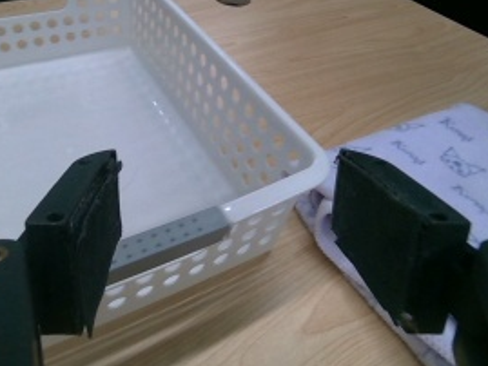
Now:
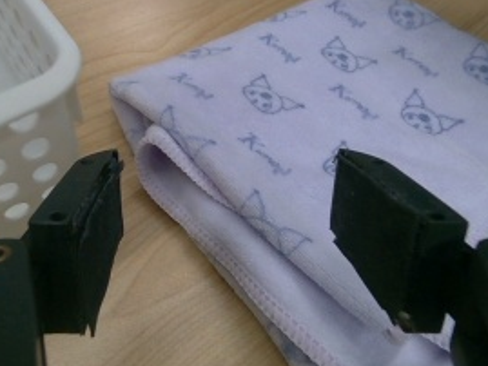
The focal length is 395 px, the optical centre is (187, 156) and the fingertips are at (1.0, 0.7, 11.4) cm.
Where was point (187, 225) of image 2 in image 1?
[353, 274]
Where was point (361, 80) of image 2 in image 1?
[475, 183]
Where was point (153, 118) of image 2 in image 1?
[327, 195]
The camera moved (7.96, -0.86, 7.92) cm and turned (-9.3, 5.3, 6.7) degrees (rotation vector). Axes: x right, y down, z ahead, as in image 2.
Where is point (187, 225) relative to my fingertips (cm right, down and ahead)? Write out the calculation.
In image 1: (353, 274)
Lens distortion: small
With the camera's turn undone = (353, 274) rotated by (9.3, -5.3, -6.7) degrees = (315, 188)
Disparity in x = 315 - 187 = 128 px
Pixels from centre = 315 - 187 = 128 px
Depth = (focal length * move right - pixels from centre * move ahead) / disparity = (395 * 7.96 - 128 * 7.92) / 128 = (3144.2 - 1013.76) / 128 = 2130.44 / 128 = 16.6 cm
Right of the camera = (x - centre x) * depth / focal length = (187 - 187) * 16.6 / 395 = 0.0 cm
Down from the camera = (y - centre y) * depth / focal length = (225 - 156) * 16.6 / 395 = 2.9 cm
From the fingertips = (right, down, depth) - fingertips = (0.0, 2.9, 16.6) - (1.0, 0.7, 11.4) = (-1.0, 2.2, 5.2) cm
Between the fingers? no
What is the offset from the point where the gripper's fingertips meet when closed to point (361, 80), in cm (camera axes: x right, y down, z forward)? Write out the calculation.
In image 1: (475, 183)
Lens distortion: small
With the camera's turn undone = (475, 183) rotated by (9.3, -5.3, -6.7) degrees = (422, 89)
Disparity in x = 422 - 361 = 61 px
Pixels from centre = 422 - 187 = 235 px
Depth = (focal length * move right - pixels from centre * move ahead) / disparity = (395 * 7.96 - 235 * 7.92) / 61 = (3144.2 - 1861.2) / 61 = 1283 / 61 = 21.0 cm
Right of the camera = (x - centre x) * depth / focal length = (361 - 187) * 21.0 / 395 = 9.3 cm
Down from the camera = (y - centre y) * depth / focal length = (80 - 156) * 21.0 / 395 = -4.0 cm
From the fingertips = (right, down, depth) - fingertips = (9.3, -4.0, 21.0) - (1.0, 0.7, 11.4) = (8.3, -4.7, 9.6) cm
Between the fingers? no
